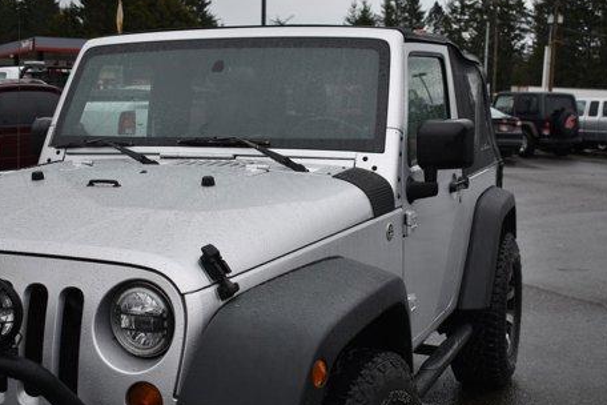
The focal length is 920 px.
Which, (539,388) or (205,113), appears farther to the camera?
(539,388)

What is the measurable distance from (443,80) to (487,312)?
1267 millimetres

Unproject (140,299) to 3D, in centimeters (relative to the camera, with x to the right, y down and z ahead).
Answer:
(-42, 25, 240)

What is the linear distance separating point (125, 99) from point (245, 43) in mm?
603

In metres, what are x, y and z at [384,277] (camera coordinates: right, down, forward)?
(0.26, 0.24, 2.94)

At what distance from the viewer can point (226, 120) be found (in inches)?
149

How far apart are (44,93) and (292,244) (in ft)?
36.5

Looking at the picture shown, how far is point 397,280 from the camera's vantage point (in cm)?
301

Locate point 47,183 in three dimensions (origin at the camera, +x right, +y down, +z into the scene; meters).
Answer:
(-0.93, -0.07, 3.37)

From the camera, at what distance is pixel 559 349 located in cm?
629

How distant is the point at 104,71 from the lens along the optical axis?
13.9 ft

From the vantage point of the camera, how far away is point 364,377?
2.67m

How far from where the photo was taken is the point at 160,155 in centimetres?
378

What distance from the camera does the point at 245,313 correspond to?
7.91 feet

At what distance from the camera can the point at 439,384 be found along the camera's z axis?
18.1 feet

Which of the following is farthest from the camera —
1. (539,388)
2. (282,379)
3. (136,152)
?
(539,388)

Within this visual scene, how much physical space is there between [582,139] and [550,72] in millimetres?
28360

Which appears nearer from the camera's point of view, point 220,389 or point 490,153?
point 220,389

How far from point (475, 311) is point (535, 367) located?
1.46m

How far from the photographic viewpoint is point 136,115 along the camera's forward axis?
3964 mm

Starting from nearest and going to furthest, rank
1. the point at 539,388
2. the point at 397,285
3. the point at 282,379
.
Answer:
the point at 282,379
the point at 397,285
the point at 539,388

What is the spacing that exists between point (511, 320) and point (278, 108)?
246cm

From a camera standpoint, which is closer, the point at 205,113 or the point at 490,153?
the point at 205,113
